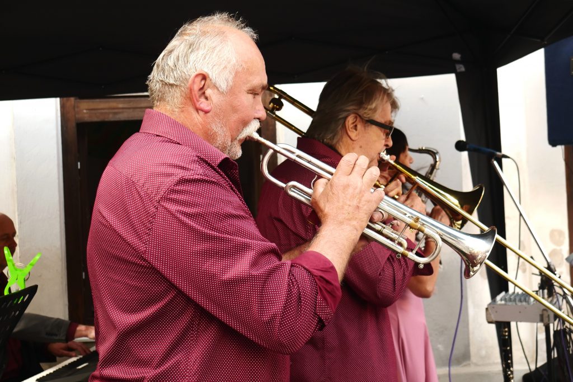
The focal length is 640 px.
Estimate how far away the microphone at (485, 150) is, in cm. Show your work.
Edges: (454, 146), (509, 156)
True size across the line of sight ≈ 29.2 cm
Size in pixels = √((509 − 454)² + (156 − 146)²) = 56 px
Distance = focal length × true size / size in pixels = 640 × 29.2 / 56 = 333.7 cm
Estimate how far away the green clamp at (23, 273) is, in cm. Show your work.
Edges: (6, 246), (6, 294)
True size across the line of sight ≈ 18.5 cm
Size in pixels = 294 − 246 = 48 px
Distance = focal length × true size / size in pixels = 640 × 18.5 / 48 = 246.7 cm
